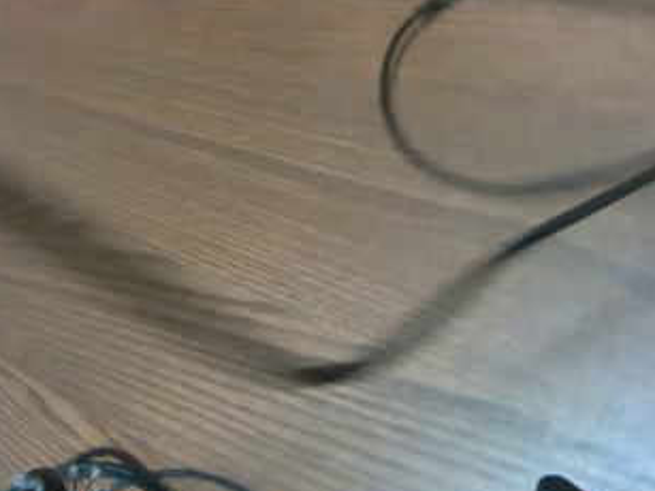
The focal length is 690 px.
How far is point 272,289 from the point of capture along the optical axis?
1.484 ft

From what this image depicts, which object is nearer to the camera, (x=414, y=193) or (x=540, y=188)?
(x=540, y=188)

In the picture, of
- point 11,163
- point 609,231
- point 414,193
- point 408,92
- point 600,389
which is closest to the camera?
point 600,389

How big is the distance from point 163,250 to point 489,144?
238 millimetres

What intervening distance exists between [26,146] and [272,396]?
13.18 inches

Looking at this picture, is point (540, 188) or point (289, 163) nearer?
point (540, 188)

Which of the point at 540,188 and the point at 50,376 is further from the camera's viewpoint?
the point at 50,376

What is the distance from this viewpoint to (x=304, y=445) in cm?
40.4

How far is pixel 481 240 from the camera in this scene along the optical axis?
41.3 centimetres

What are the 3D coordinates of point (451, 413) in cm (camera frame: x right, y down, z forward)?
(6.8, 9.2, 38.1)

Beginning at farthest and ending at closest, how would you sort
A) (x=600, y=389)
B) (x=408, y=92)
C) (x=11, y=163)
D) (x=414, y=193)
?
(x=11, y=163)
(x=408, y=92)
(x=414, y=193)
(x=600, y=389)

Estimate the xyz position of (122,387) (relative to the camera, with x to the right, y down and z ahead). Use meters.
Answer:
(-0.139, 0.096, 0.465)

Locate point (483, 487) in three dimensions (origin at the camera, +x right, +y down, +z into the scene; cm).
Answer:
(8.1, 12.7, 36.0)

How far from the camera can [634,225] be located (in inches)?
15.13

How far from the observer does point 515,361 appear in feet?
1.24

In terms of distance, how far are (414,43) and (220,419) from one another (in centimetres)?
28.6

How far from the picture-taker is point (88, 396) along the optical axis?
0.47 meters

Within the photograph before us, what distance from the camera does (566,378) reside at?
0.37 meters

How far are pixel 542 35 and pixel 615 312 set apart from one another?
19.0 cm

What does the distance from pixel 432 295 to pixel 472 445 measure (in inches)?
3.48

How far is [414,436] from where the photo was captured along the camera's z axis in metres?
0.38

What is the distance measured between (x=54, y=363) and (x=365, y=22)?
0.34 m

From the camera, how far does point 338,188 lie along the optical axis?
46.3 centimetres
